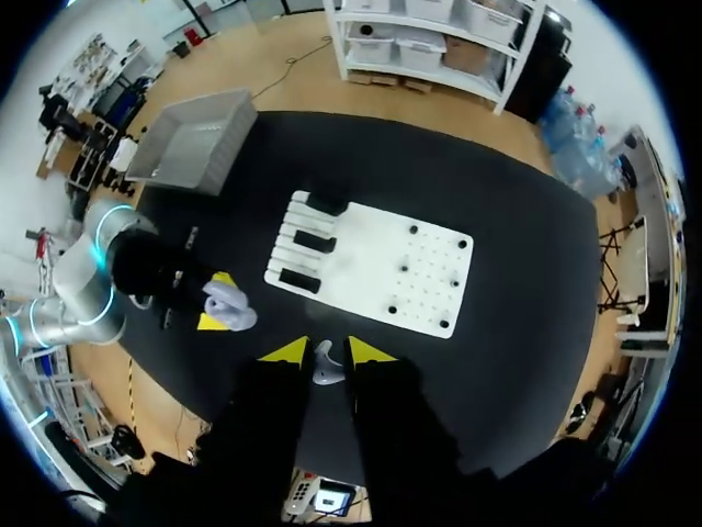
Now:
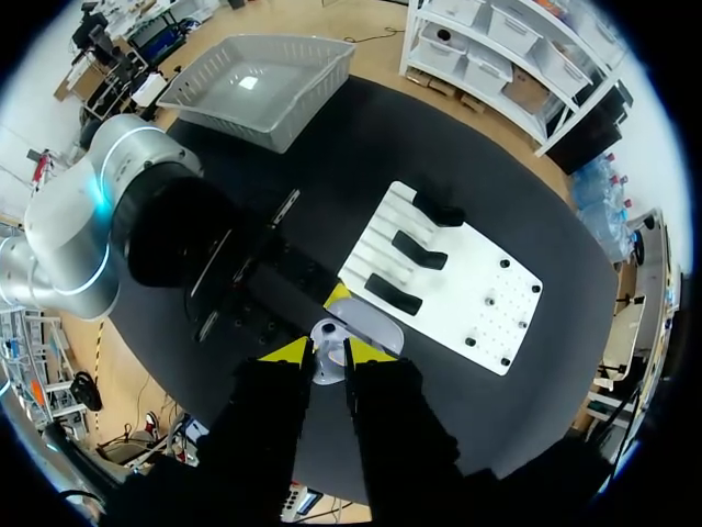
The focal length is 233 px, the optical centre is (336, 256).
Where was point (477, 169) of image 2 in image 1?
[374, 153]
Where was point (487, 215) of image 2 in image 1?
[392, 192]
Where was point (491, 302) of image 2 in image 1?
[405, 269]
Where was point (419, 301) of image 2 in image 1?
[317, 281]
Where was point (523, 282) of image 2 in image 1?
[445, 241]
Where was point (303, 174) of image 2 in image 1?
[232, 207]
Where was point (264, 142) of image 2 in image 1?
[200, 192]
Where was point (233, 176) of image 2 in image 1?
[188, 222]
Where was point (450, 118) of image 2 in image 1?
[345, 117]
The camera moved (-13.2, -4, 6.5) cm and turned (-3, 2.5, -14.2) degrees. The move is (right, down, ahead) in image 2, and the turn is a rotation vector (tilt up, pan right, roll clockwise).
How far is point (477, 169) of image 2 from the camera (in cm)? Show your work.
Match in image 1: (374, 153)
Lens distortion: too large to triangulate
Estimated depth ≈ 30.2 cm
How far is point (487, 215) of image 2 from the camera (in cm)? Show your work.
Match in image 1: (392, 192)
Lens distortion: too large to triangulate
Estimated depth ≈ 28.9 cm
